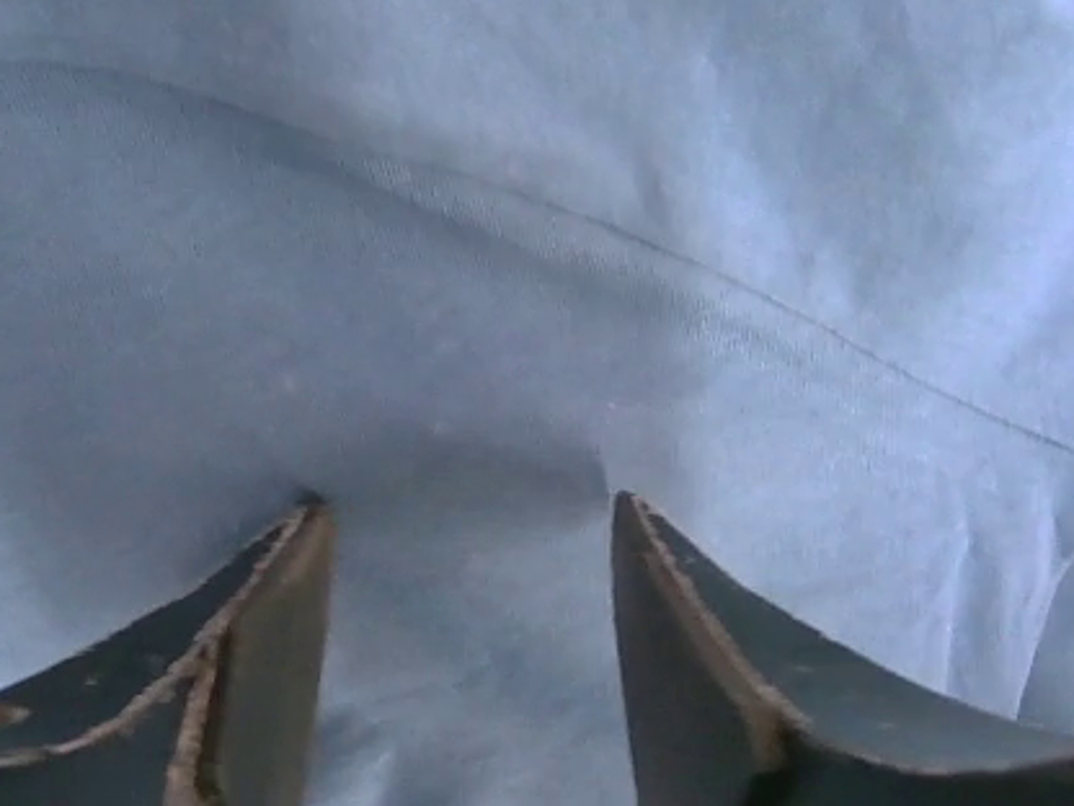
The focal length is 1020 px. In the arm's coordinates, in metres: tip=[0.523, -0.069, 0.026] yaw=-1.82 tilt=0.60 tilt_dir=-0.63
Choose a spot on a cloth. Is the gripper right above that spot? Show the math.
Cloth: pixel (148, 153)
Going straight down, the gripper lands at: (452, 500)
Error right in the picture: about -0.039 m
Error up in the picture: about 0.055 m
Picture right, in the arm's axes = (cos(yaw), sin(yaw)) = (cos(-1.82), sin(-1.82)) = (-0.247, -0.969)
Picture up, in the arm's axes = (-sin(yaw), cos(yaw)) = (0.969, -0.247)
Move = error right * picture right + error up * picture up = -0.039 * (-0.247, -0.969) + 0.055 * (0.969, -0.247) = (0.063, 0.024) m
Target = tip + move = (0.523, -0.069) + (0.063, 0.024) = (0.586, -0.045) m
Distance to move = sqrt(0.063^2 + 0.024^2) = 0.067 m
Lined up (within 0.02 m)? 0.067 >= 0.02, so no
